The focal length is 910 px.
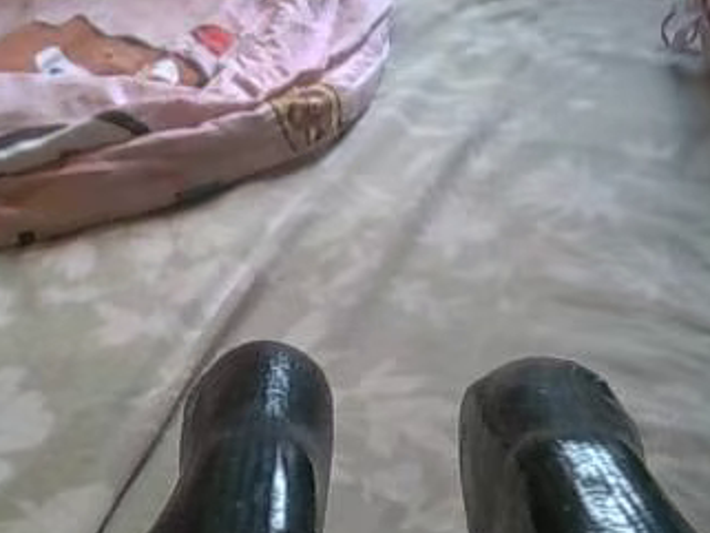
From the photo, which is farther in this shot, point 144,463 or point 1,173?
point 1,173

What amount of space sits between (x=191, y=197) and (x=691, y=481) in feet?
1.221

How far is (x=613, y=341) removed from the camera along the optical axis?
1.681 feet

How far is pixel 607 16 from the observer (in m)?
1.000

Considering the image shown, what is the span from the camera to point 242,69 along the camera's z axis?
745 mm

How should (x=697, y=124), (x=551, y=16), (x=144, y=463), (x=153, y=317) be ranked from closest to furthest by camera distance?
(x=144, y=463)
(x=153, y=317)
(x=697, y=124)
(x=551, y=16)

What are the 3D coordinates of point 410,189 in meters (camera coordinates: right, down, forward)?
(0.038, -0.054, 0.652)

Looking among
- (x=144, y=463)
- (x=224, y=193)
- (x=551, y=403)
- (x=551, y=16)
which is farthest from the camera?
(x=551, y=16)

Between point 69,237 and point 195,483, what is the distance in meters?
0.527

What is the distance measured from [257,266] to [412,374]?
0.135 metres

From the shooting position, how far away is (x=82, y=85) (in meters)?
0.629

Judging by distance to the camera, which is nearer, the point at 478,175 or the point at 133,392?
the point at 133,392

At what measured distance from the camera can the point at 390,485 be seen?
1.342ft

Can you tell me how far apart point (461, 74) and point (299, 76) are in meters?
0.196

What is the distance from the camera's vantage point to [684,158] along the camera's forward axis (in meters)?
0.720

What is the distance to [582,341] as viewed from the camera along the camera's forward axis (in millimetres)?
511

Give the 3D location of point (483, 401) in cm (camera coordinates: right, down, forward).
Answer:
(1.4, 1.5, 9.7)

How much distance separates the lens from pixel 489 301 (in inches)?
21.29

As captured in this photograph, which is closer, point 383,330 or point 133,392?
point 133,392

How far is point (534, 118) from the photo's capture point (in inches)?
30.34

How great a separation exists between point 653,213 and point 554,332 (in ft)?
0.573

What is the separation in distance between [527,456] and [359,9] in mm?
841

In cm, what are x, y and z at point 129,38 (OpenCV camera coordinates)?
(-20.7, -20.5, 82.4)
